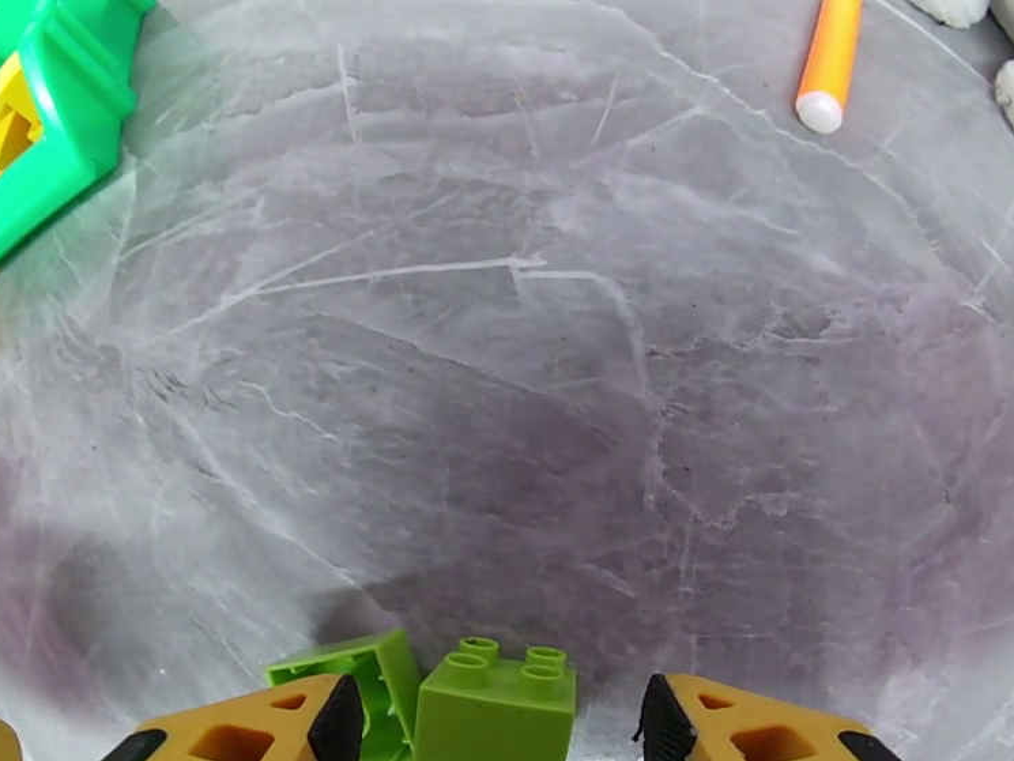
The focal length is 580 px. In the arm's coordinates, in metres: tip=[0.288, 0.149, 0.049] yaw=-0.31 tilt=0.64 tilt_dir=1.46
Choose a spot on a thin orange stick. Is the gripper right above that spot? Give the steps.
Thin orange stick: at (828, 75)
Where the gripper would land: (521, 674)
Gap right in the image ≈ 0.098 m
Gap up in the image ≈ 0.156 m
Image right, in the arm's axes = (cos(yaw), sin(yaw)) = (cos(-0.31), sin(-0.31)) = (0.952, -0.305)
Image up, in the arm's axes = (-sin(yaw), cos(yaw)) = (0.305, 0.952)
Move = gap right · image right + gap up · image up = 0.098 · (0.952, -0.305) + 0.156 · (0.305, 0.952) = (0.141, 0.119) m
New position = tip + move = (0.288, 0.149) + (0.141, 0.119) = (0.429, 0.268) m
Length of the move = √(0.141² + 0.119²) = 0.185 m
Lined up (within 0.02 m)? 0.185 ≥ 0.02, so no
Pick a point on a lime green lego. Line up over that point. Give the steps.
Lime green lego: at (494, 716)
Where the gripper would land: (521, 674)
Gap right in the image ≈ -0.004 m
Gap up in the image ≈ -0.008 m
Image right, in the arm's axes = (cos(yaw), sin(yaw)) = (cos(-0.31), sin(-0.31)) = (0.952, -0.305)
Image up, in the arm's axes = (-sin(yaw), cos(yaw)) = (0.305, 0.952)
Move = gap right · image right + gap up · image up = -0.004 · (0.952, -0.305) + (-0.008) · (0.305, 0.952) = (-0.006, -0.006) m
New position = tip + move = (0.288, 0.149) + (-0.006, -0.006) = (0.282, 0.143) m
Length of the move = √((-0.006)² + (-0.006)²) = 0.008 m
Already lined up (within 0.02 m)? 0.008 < 0.02, so yes
